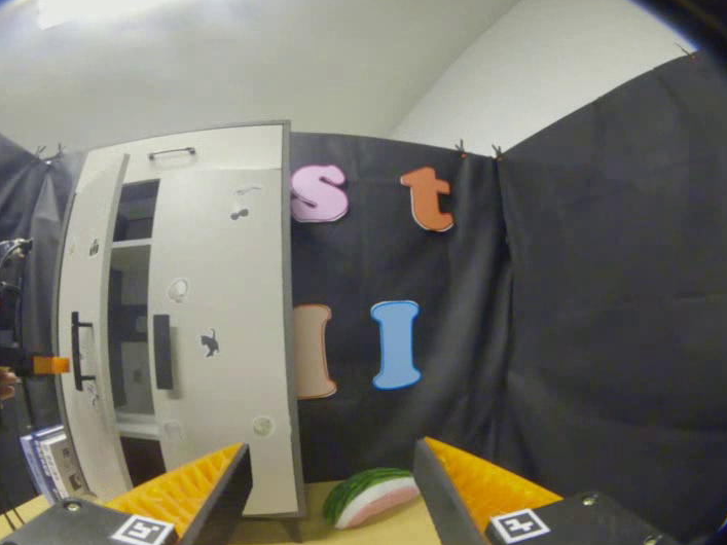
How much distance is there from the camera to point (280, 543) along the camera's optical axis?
1.601 feet

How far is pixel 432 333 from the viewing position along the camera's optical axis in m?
1.078

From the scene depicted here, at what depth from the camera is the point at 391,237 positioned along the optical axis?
1.119m

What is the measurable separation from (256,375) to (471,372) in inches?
31.41

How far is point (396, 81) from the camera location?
2217mm

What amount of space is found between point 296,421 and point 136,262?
2.101 feet

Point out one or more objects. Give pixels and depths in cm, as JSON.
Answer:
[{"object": "stickered white cabinet", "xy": [215, 323], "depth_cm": 55.8}]

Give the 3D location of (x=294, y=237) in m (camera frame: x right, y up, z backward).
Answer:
(-0.220, 0.133, -1.043)

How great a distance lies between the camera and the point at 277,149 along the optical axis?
0.716 metres

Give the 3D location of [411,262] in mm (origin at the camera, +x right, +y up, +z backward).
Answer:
(165, 40, -1116)

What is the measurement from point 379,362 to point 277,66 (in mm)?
2333

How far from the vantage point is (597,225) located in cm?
84.5

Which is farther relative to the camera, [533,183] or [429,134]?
[429,134]

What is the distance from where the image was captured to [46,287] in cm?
62.5

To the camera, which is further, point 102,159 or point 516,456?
point 516,456

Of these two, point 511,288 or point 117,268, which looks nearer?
point 117,268

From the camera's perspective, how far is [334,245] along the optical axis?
3.491ft

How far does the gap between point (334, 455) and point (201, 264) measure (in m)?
0.808
